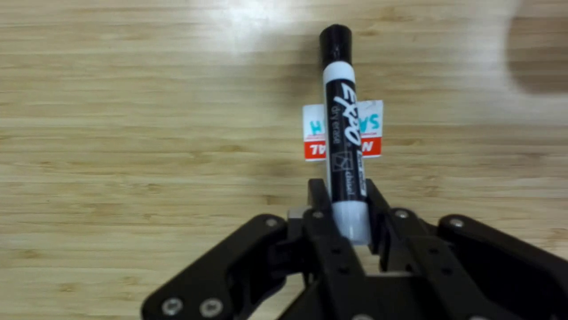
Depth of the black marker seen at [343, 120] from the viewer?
16.1 centimeters
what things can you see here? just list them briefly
an expo dry erase marker, a white and red label, a black gripper, a wooden surface
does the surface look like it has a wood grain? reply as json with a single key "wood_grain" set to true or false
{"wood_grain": true}
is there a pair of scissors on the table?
no, there aren't any scissors in view.
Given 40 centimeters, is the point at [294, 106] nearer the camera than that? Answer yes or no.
Yes
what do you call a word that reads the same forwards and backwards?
a palindrome
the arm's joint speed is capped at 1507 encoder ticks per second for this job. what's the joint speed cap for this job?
it's capped at 1507 encoder ticks per second.
